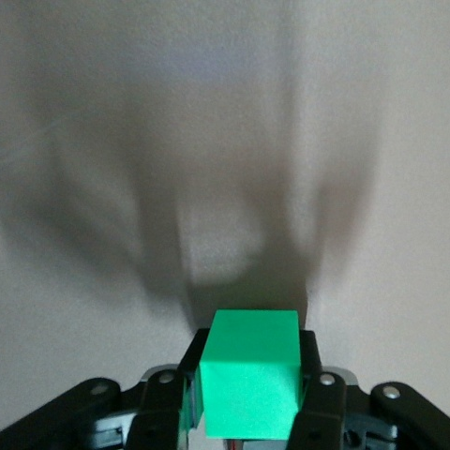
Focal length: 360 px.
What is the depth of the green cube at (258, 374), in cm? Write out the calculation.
Real size ≈ 3.5 cm
Edge pixels: (200, 374), (300, 374)
Size in pixels = 300 - 200 = 100 px
Distance = focal length × real size / size in pixels = 360 × 3.5 / 100 = 12.6 cm
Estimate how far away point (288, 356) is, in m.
0.129
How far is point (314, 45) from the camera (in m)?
0.122
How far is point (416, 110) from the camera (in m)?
0.134
